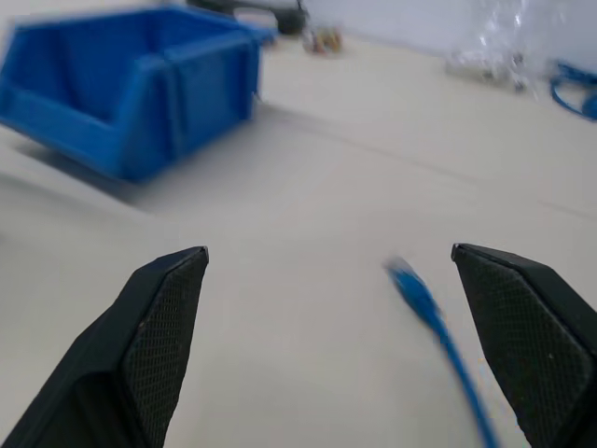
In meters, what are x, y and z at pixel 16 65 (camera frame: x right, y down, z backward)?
(-0.193, -0.111, -0.251)

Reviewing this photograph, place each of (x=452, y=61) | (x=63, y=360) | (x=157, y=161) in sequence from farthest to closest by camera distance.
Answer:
(x=452, y=61) > (x=157, y=161) > (x=63, y=360)

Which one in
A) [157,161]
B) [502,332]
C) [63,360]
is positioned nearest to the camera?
[63,360]

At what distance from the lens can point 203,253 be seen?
0.098 m

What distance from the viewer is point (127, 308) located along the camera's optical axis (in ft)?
0.215

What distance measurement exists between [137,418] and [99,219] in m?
0.193

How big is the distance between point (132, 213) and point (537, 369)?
0.734ft

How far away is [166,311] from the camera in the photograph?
0.235ft

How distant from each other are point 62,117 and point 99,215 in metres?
0.074

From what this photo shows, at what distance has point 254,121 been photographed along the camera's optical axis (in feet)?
1.142

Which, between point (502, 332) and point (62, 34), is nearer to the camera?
point (502, 332)

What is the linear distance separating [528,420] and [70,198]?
0.858 feet

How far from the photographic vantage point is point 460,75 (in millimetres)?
521

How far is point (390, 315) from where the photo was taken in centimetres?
18.8

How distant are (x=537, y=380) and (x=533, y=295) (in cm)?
1.5

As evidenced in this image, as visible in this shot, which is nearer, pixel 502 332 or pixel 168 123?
pixel 502 332

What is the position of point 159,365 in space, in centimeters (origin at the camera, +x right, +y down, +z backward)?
(-2.5, 2.6, -6.8)

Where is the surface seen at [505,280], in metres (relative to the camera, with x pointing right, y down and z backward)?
(0.045, 0.012, -0.077)

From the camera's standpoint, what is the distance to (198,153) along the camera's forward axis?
29.5 cm

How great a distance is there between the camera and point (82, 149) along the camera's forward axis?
239 mm

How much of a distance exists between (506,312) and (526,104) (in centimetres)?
50.0

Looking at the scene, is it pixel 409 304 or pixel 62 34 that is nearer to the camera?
pixel 409 304

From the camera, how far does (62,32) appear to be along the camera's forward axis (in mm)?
270
